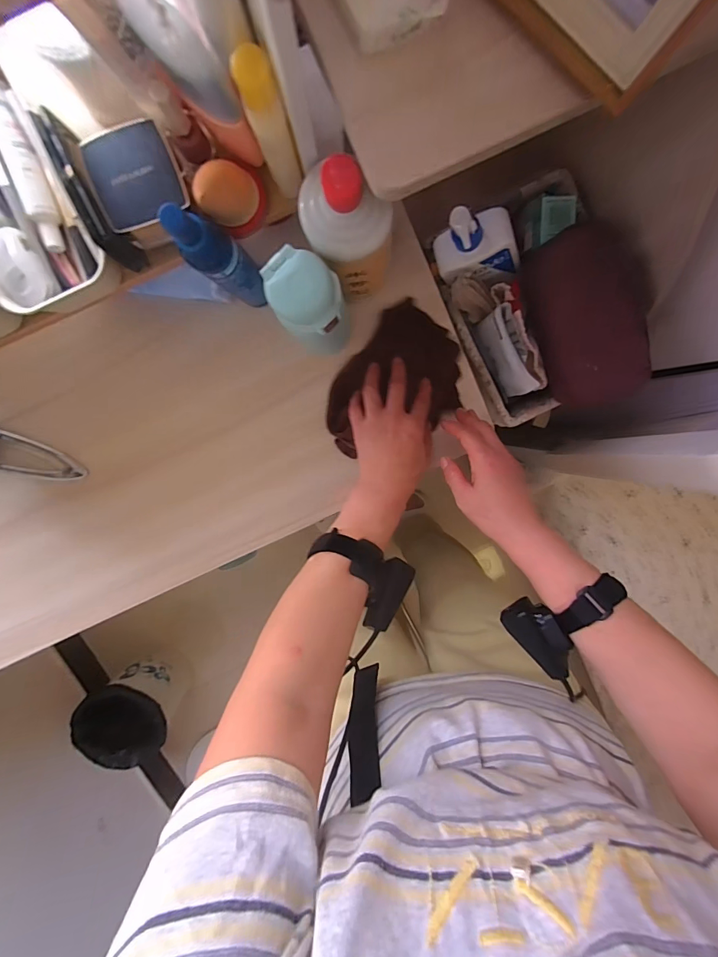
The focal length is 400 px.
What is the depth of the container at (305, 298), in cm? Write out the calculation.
Opposite edges: (271, 257), (347, 342)
Physical span ≈ 11.2 cm
Apparent span = √((347 - 271)² + (342 - 257)²) = 114 px
Distance = focal length · physical span / apparent span = 400 · 11.2 / 114 = 39.3 cm
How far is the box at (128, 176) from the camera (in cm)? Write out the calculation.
Opposite edges: (108, 129), (151, 225)
Physical span ≈ 8.3 cm
Apparent span = √((151 - 108)² + (225 - 129)²) = 105 px
Distance = focal length · physical span / apparent span = 400 · 8.3 / 105 = 31.6 cm
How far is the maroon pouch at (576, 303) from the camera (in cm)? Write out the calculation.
Opposite edges: (583, 220), (583, 408)
Physical span ≈ 22.9 cm
Apparent span = 408 - 220 = 188 px
Distance = focal length · physical span / apparent span = 400 · 22.9 / 188 = 48.7 cm
